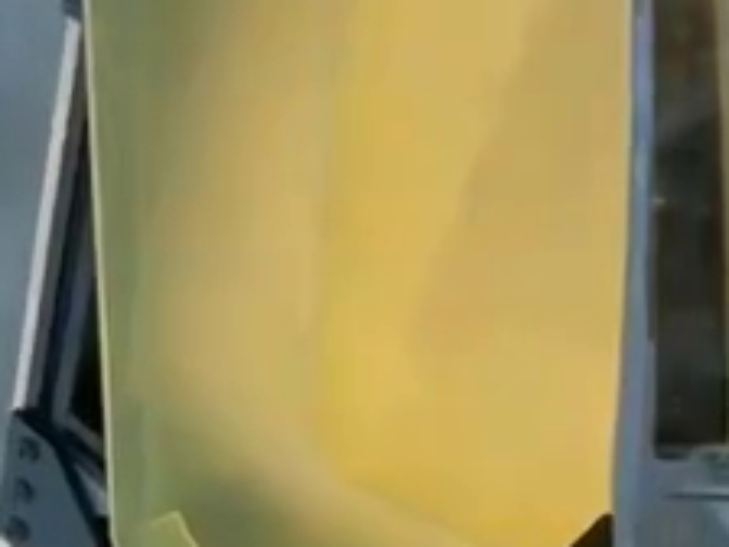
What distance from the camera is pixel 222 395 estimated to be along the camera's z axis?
31.4 cm

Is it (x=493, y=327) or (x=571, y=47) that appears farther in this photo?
(x=493, y=327)

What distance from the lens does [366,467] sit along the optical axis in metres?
0.316

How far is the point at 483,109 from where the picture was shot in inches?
10.08

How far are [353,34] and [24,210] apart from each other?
1766mm

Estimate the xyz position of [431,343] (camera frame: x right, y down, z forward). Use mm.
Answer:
(18, 19, 288)

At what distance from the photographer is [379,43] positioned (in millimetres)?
270

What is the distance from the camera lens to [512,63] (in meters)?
0.248

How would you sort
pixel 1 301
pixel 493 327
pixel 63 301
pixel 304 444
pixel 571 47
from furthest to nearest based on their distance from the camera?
1. pixel 1 301
2. pixel 63 301
3. pixel 304 444
4. pixel 493 327
5. pixel 571 47

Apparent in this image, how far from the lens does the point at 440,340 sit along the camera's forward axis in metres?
0.285

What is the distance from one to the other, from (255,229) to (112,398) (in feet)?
0.188

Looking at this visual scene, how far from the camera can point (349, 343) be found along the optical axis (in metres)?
0.306

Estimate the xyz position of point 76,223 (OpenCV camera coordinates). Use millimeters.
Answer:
(-85, -14, 353)

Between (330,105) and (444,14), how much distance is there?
0.042m

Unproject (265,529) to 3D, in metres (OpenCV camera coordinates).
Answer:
(-0.028, 0.075, 0.315)

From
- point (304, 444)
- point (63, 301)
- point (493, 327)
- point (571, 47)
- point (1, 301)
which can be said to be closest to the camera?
point (571, 47)

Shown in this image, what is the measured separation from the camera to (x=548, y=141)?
247mm

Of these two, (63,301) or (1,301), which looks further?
(1,301)

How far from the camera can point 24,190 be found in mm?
1931

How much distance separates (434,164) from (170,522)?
121 mm

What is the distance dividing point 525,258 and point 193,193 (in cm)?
8.3

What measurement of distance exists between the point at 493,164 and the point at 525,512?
0.314 feet

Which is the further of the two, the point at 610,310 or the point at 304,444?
the point at 304,444
